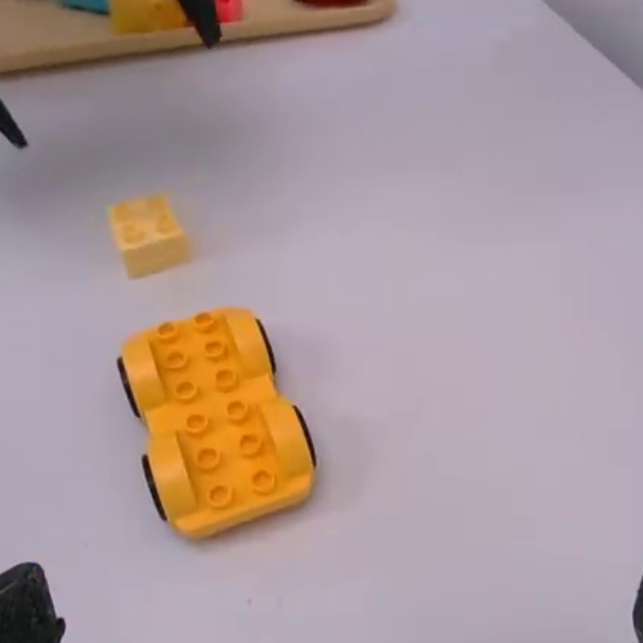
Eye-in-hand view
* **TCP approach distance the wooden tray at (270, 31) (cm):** 43.0
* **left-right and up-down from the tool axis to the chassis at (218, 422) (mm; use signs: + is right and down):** (-49, 46)
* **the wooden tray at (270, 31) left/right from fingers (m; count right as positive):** -0.054
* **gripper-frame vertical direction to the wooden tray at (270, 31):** up
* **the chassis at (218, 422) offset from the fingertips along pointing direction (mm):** 132
